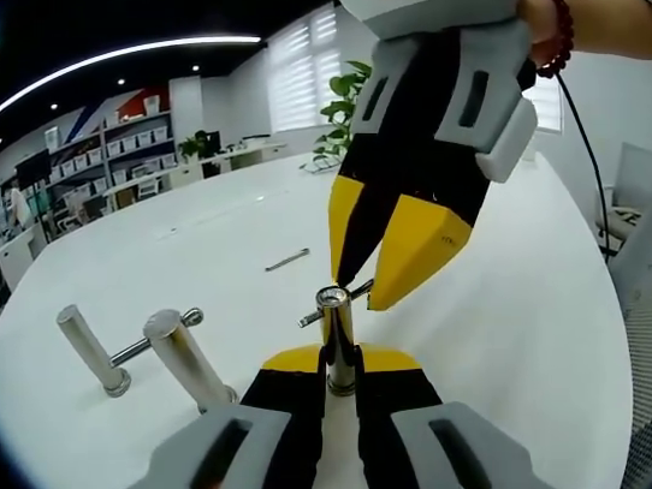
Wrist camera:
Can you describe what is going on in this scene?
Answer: Two grippers with yellow and black fingertips are working with shiny metal parts on a large white table. One gripper holds an upright metal cylinder while the other reaches down toward it from above. Shelves, plants and windows with blinds are visible in the office behind.
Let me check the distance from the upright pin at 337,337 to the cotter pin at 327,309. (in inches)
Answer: about 0.6 inches
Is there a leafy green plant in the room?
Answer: Yes, there is a leafy green plant in the background.
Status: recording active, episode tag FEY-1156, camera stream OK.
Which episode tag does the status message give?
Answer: FEY-1156
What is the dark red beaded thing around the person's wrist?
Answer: It is a bracelet.
